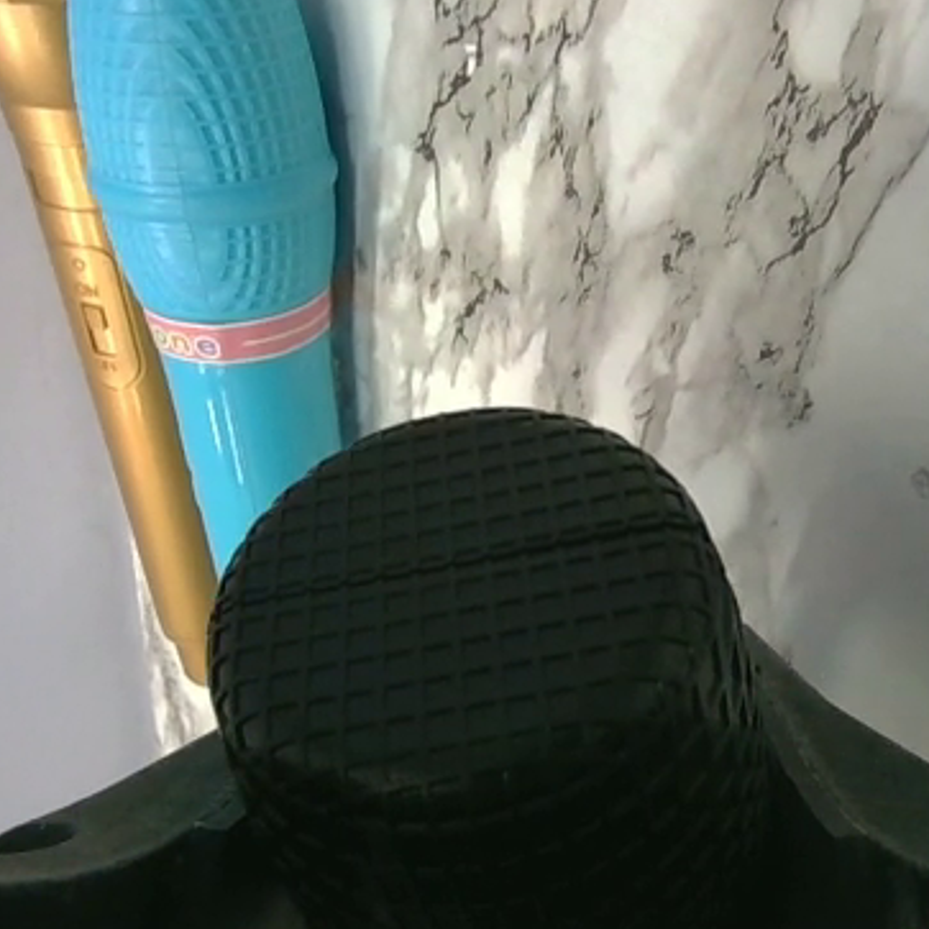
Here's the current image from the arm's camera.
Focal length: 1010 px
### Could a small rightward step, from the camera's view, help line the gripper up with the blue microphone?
No

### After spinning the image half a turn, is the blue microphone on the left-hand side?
No

